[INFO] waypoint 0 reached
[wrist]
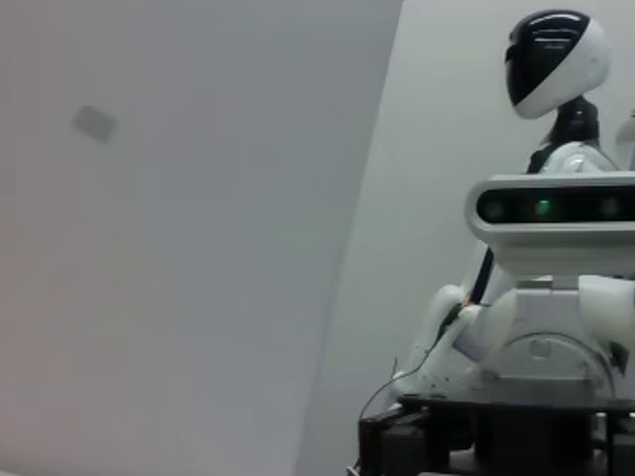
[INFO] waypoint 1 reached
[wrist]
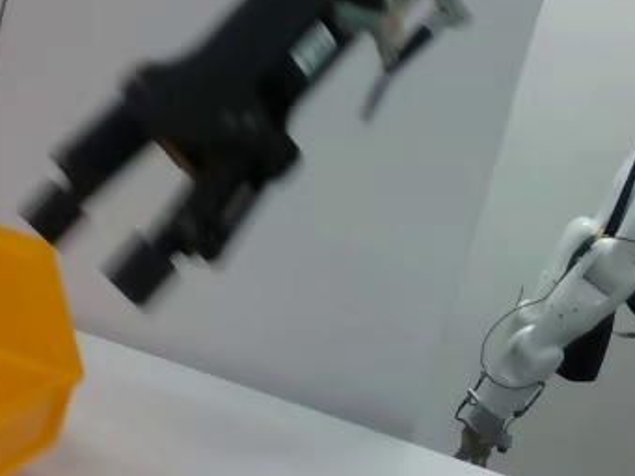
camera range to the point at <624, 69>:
256 cm.
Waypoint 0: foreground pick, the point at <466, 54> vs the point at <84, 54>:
The point at <84, 54>.
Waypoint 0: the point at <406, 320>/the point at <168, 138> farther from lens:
The point at <406, 320>.
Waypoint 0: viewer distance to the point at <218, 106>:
85 cm.
